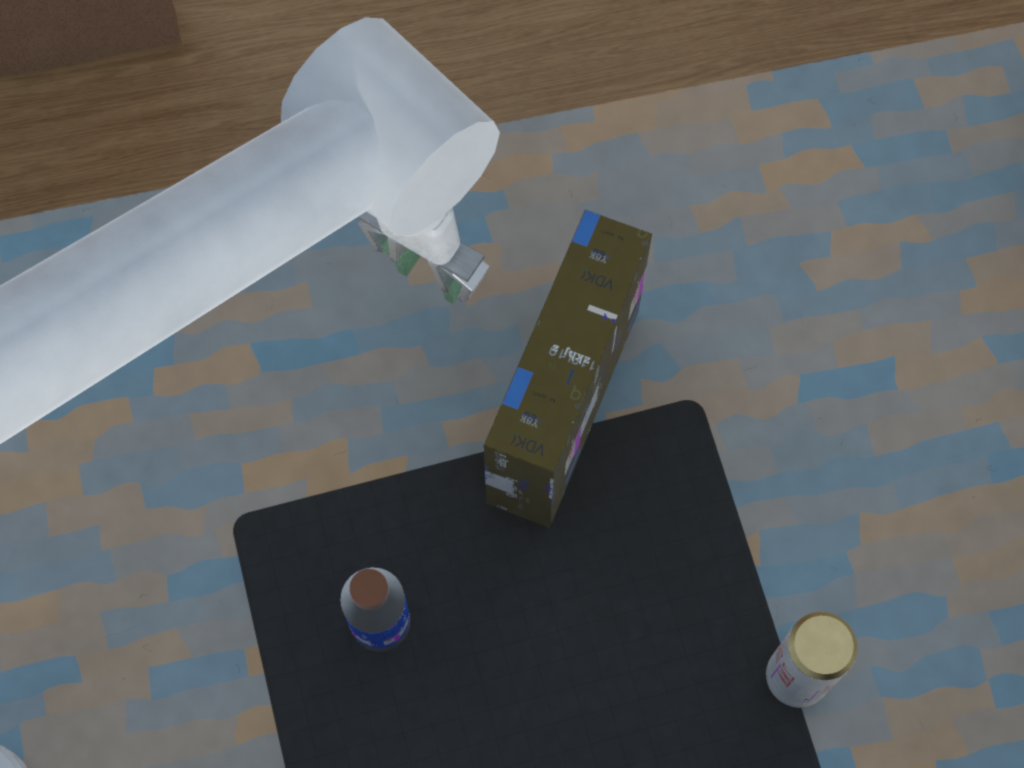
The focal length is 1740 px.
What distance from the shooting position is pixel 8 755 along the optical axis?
1404 millimetres

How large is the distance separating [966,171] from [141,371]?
77.8 centimetres

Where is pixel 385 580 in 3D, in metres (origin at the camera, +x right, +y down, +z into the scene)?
(-0.098, 0.153, 1.355)

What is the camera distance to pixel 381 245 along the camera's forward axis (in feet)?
4.212

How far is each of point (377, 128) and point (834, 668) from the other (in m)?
0.574

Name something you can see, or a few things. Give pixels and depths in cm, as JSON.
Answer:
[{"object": "can", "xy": [811, 659], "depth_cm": 132.6}]

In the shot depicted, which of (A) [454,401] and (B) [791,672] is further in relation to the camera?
(A) [454,401]

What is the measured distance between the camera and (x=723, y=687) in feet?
4.768

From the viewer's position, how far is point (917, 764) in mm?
1433

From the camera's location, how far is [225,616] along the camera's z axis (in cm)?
147.6

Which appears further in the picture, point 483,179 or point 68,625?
point 483,179

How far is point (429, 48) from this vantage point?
253.0cm

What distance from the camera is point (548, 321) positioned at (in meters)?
1.387

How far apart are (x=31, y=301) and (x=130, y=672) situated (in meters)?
0.628

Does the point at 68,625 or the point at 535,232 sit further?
the point at 535,232

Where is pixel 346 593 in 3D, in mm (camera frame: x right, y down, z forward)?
(-131, 166, 1380)

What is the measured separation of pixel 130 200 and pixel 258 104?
3.021 ft

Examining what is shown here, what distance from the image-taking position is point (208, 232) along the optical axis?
0.956m
